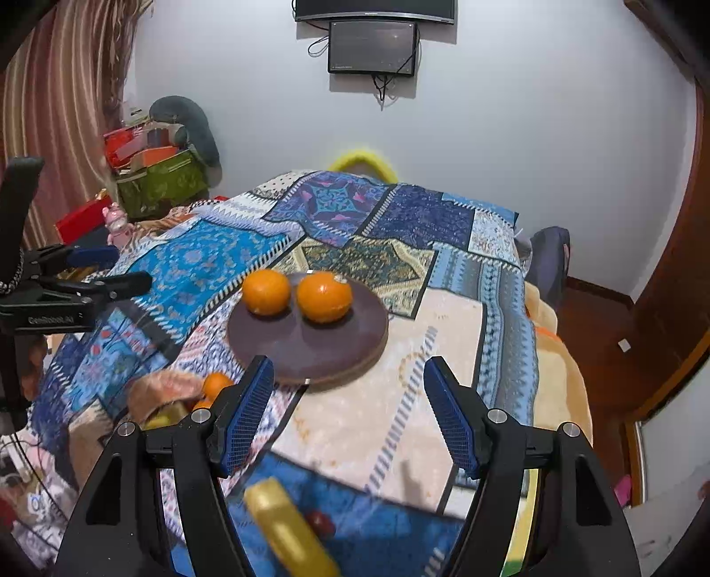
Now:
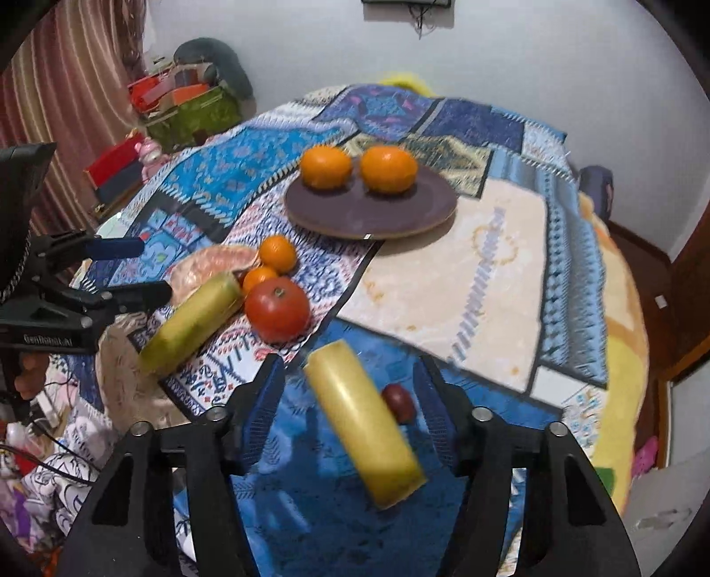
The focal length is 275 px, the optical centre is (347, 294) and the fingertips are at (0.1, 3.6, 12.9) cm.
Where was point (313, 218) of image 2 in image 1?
[250, 354]
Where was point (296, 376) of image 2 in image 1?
[238, 499]
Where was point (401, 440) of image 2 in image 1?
[321, 551]
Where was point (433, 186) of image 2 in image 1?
[367, 313]
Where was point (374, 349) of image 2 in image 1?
[301, 481]
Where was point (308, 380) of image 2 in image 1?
[247, 505]
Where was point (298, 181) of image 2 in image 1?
[241, 305]
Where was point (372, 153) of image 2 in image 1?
[309, 283]
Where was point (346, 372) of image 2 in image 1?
[274, 504]
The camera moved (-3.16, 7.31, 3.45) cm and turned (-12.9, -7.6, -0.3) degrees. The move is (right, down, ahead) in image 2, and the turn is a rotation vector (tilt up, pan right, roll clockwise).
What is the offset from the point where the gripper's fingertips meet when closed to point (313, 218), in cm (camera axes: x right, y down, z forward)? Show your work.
In image 1: (250, 354)
Lens distortion: too large to triangulate
Depth by eye ≈ 26.9 cm
Right of the camera ≈ -3.4 cm
Down from the camera ≈ -7.7 cm
From the fingertips = (right, down, depth) - fingertips = (-3.4, -7.7, 26.9) - (0.1, 3.6, 12.9) = (-3.5, -11.3, 14.0) cm
Is that point where the fingertips would close? no
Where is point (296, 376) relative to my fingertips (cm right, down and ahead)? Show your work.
In image 1: (238, 499)
Lens distortion: too large to triangulate
Depth by eye ≈ 18.3 cm
Right of the camera ≈ -3.5 cm
Down from the camera ≈ 5.7 cm
From the fingertips = (right, down, depth) - fingertips = (-3.5, 5.7, 18.3) - (0.1, 3.6, 12.9) = (-3.6, 2.1, 5.4) cm
Is that point where the fingertips would close? no
